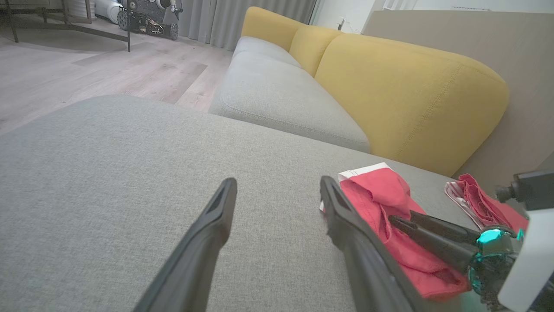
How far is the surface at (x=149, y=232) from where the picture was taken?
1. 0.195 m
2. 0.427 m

1. 0.195 m

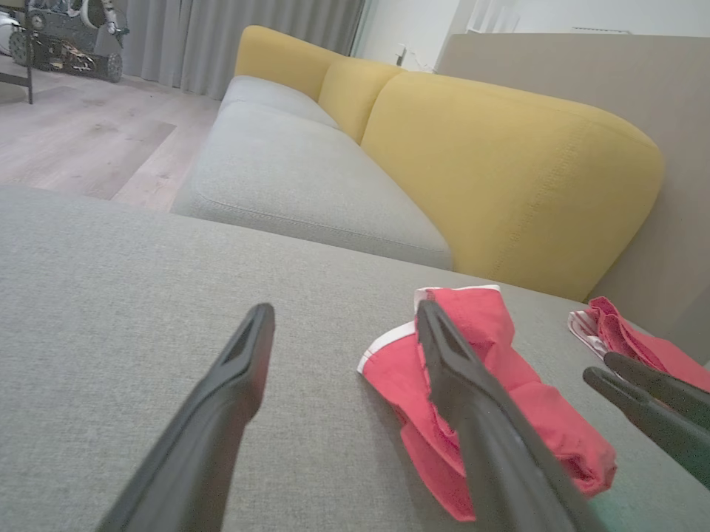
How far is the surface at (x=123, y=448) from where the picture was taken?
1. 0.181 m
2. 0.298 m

1. 0.181 m

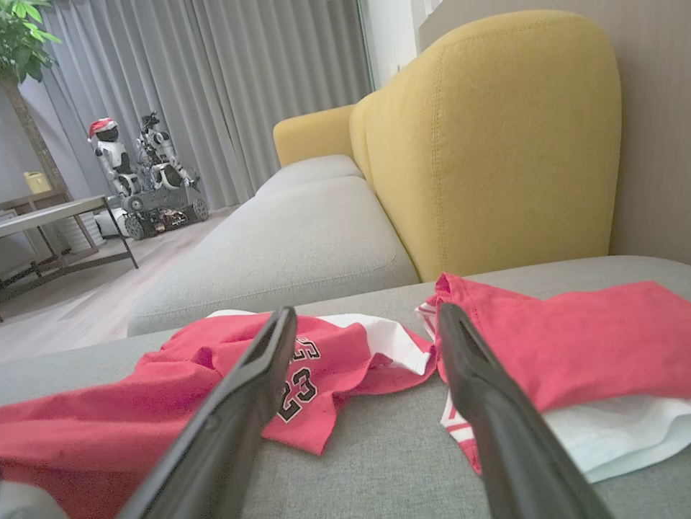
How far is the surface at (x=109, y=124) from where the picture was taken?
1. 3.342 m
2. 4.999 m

1. 3.342 m

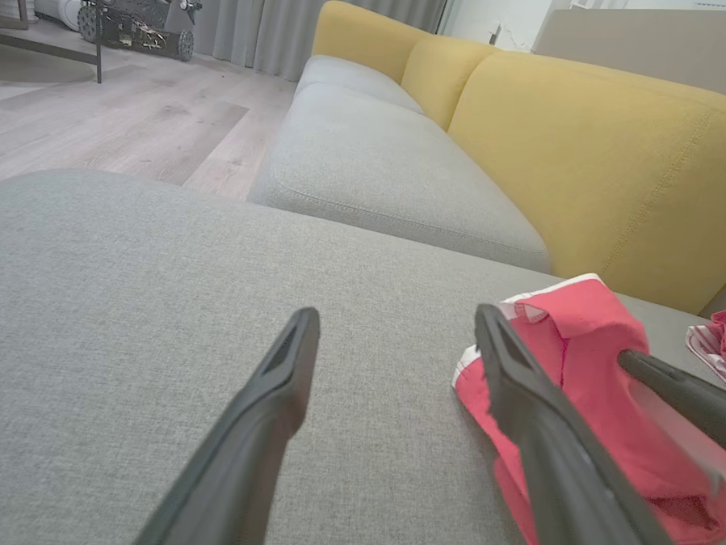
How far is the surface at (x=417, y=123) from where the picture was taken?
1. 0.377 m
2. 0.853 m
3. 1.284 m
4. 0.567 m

3. 1.284 m

